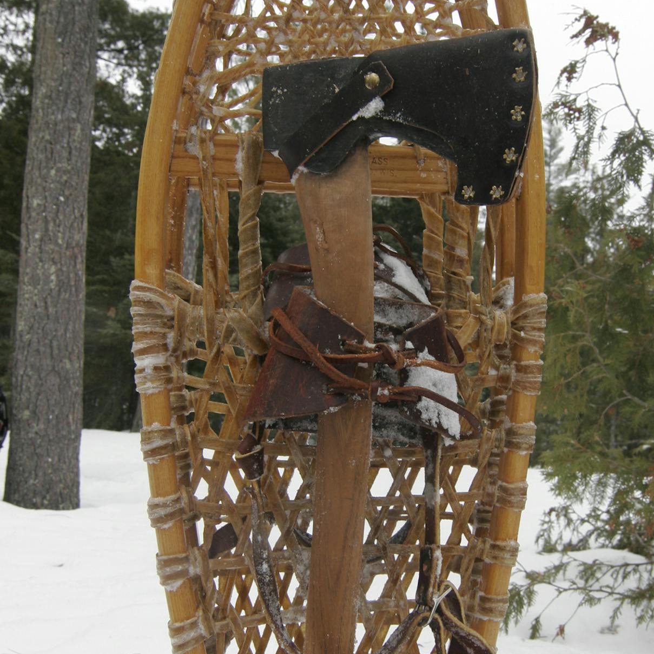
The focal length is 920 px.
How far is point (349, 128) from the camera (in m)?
0.605
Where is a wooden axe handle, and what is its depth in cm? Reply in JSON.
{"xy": [334, 572], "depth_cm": 65.4}
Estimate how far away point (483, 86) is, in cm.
57.9
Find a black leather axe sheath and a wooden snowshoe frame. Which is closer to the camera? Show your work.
Black leather axe sheath: at (413, 106), depth ≈ 58.9 cm
Wooden snowshoe frame: at (197, 351), depth ≈ 73.2 cm
Compare the depths: 58.9 < 73.2
Closer: black leather axe sheath
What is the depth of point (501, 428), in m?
0.757
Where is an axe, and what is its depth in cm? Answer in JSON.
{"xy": [334, 216], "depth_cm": 62.3}
